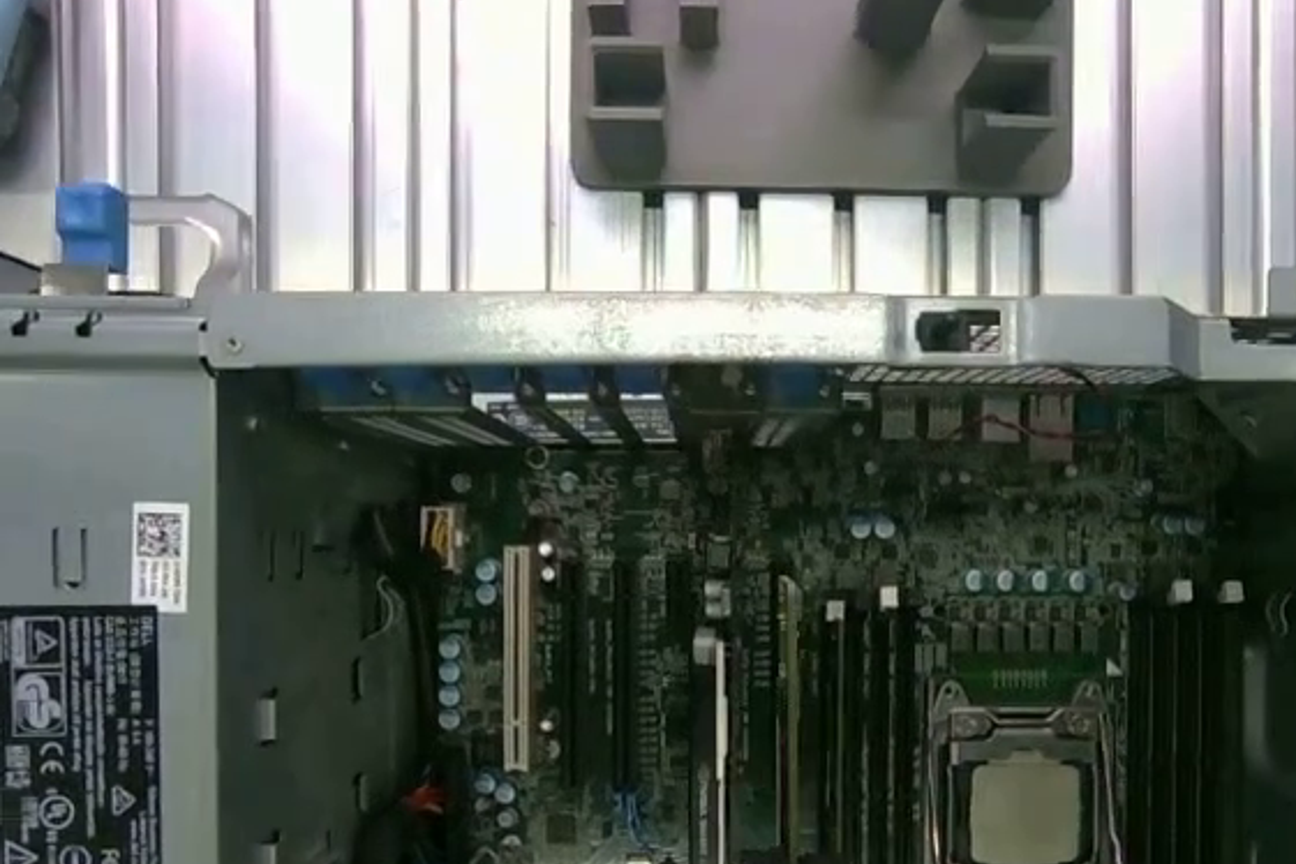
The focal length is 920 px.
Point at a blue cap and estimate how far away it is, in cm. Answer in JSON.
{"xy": [88, 206], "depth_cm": 21.2}
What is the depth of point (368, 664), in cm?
30.9
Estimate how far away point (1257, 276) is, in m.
0.387
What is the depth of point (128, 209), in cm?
21.9
